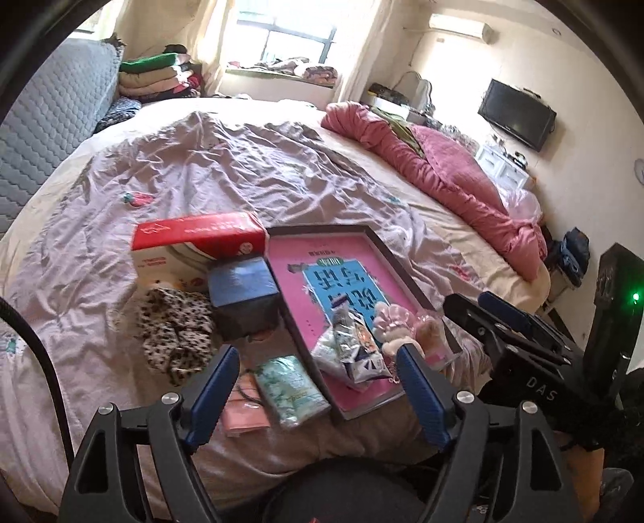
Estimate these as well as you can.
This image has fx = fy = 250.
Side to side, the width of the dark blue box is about 75 mm.
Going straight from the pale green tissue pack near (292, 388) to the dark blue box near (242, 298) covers 107 mm.
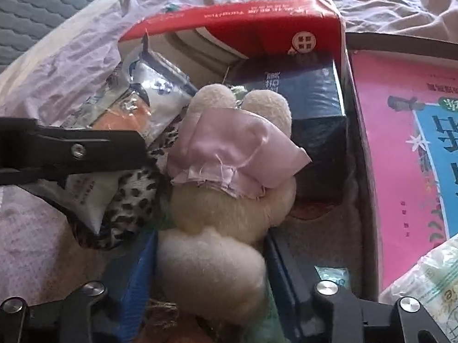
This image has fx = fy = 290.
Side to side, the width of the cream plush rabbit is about 48 mm.
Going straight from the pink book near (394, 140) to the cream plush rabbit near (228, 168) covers 138 mm.
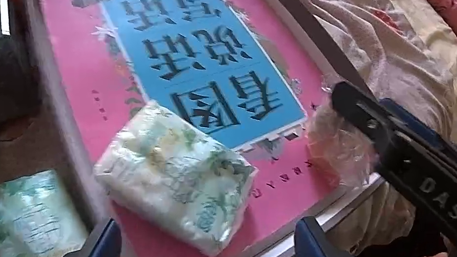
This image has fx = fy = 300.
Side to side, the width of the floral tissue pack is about 79 mm.
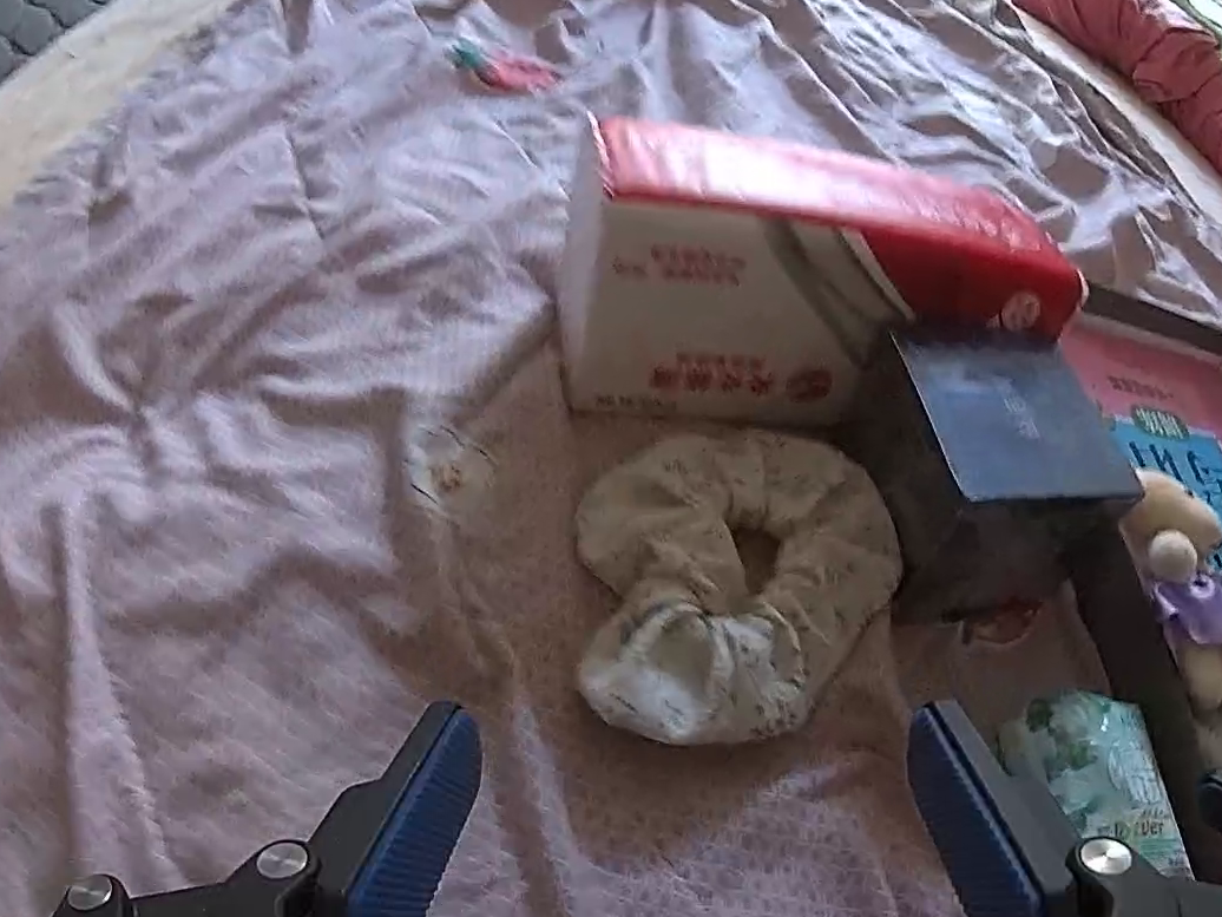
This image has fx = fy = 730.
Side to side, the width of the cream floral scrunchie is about 86 mm.
